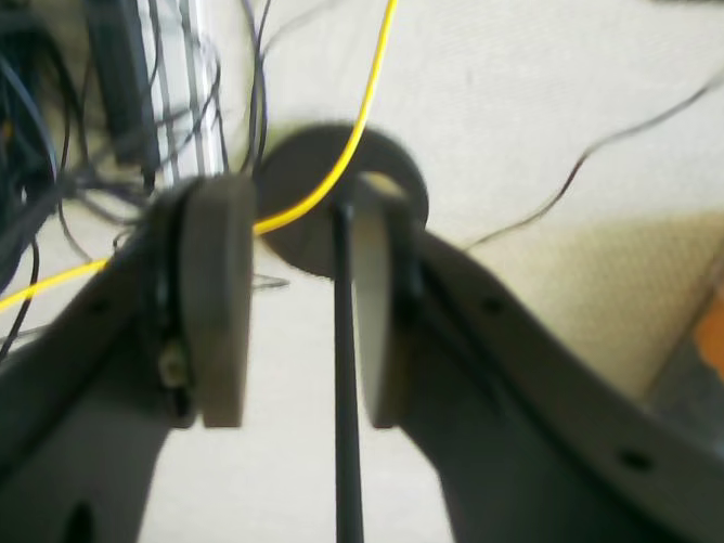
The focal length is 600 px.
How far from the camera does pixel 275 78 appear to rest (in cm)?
61.7

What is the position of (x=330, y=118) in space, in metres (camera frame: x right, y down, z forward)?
(-0.037, -0.170, 0.652)

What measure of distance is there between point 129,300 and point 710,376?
0.888m

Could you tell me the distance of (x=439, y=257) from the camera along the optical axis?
0.312 feet

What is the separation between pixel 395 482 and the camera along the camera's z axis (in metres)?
1.122

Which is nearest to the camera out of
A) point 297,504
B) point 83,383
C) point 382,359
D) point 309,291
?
point 83,383

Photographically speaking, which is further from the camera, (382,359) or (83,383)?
(382,359)

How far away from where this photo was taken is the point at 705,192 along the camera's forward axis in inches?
29.49

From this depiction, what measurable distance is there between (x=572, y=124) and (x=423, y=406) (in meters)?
0.651

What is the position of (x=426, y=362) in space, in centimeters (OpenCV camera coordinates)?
(0.9, 1.4, 9.1)

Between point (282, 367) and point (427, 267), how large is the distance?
2.782 ft

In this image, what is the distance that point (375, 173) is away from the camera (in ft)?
2.258

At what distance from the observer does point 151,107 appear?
0.601 meters

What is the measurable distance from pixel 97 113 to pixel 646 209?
2.160 feet

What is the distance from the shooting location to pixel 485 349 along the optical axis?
0.254ft

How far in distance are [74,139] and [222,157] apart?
0.171 m

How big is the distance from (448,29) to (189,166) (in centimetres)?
31.3

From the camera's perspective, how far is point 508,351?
7.7cm

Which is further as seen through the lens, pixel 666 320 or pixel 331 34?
pixel 666 320

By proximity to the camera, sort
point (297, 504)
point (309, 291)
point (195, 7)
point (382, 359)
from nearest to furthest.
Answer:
point (382, 359) < point (195, 7) < point (309, 291) < point (297, 504)

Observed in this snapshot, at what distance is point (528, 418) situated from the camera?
0.067 meters

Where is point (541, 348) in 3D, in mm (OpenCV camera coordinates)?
(22, 10, 78)

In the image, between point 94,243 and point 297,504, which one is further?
point 297,504
